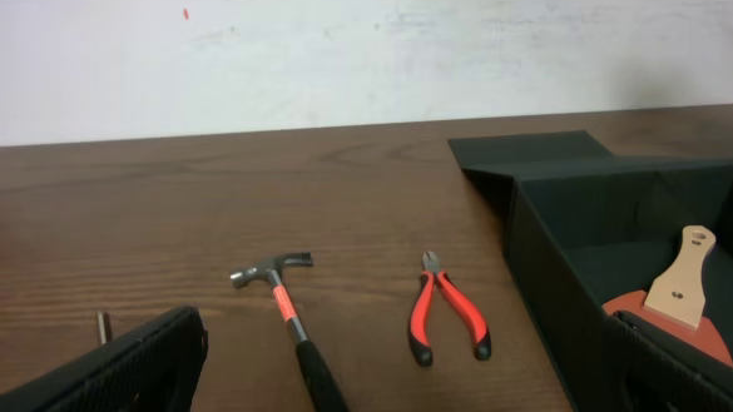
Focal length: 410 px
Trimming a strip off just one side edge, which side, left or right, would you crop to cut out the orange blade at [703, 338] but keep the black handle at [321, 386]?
right
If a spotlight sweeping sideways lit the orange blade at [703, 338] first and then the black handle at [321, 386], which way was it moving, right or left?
left
